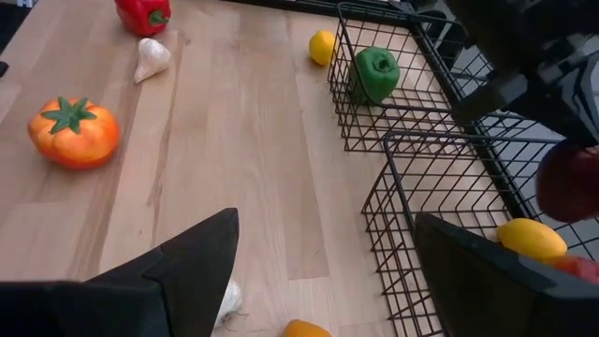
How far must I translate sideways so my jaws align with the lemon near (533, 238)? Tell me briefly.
Best guess: 27.7 centimetres to the right.
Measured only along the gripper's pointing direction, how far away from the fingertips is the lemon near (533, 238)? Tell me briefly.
22.4 centimetres from the fingertips.
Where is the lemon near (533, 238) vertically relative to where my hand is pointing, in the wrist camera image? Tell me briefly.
Just 15.3 centimetres down.
